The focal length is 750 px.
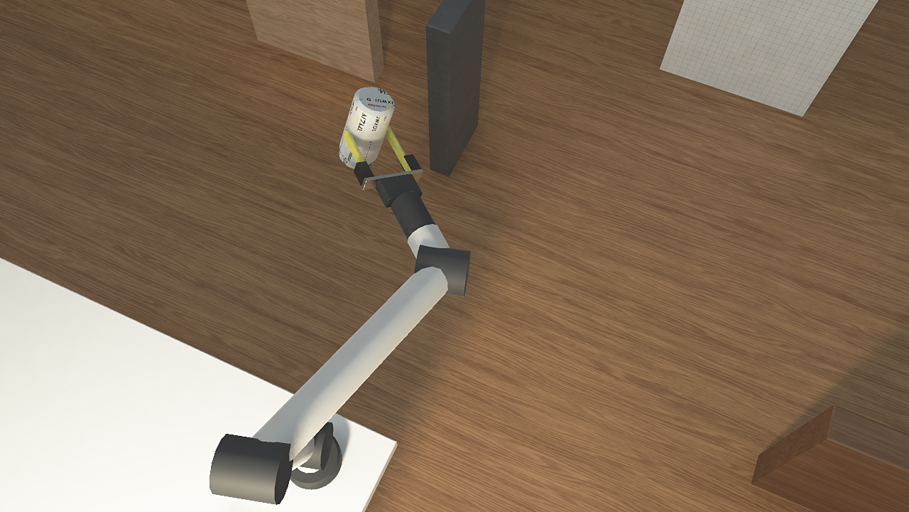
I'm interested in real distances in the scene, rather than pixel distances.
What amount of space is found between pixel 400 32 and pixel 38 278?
154.9cm

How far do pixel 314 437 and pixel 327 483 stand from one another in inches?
5.79

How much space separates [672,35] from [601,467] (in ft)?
4.47

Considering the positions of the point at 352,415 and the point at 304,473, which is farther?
the point at 352,415

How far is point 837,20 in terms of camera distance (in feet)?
6.84

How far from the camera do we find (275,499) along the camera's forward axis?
0.87 meters

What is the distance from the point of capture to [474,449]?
1888mm

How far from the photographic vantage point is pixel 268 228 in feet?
7.19

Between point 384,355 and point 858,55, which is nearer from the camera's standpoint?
point 384,355

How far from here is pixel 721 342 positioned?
2035 millimetres

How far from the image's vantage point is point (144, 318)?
204.9 cm

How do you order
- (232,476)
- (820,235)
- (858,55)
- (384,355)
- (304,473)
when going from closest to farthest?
(232,476), (384,355), (304,473), (820,235), (858,55)

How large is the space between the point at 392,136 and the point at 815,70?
5.166ft

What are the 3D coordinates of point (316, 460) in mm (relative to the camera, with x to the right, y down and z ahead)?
(-204, 301, 1099)

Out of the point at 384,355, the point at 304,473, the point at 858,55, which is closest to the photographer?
the point at 384,355

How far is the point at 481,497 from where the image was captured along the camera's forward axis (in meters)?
1.83

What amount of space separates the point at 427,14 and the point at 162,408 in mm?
1783

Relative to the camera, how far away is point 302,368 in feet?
6.51

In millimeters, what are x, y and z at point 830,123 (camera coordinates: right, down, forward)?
(1212, -427, 2403)

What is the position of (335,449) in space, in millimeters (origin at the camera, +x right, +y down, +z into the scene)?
(-193, 313, 1212)

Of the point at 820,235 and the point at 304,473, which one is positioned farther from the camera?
the point at 820,235

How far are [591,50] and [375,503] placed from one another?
5.353 feet

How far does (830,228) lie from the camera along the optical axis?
2.21 meters
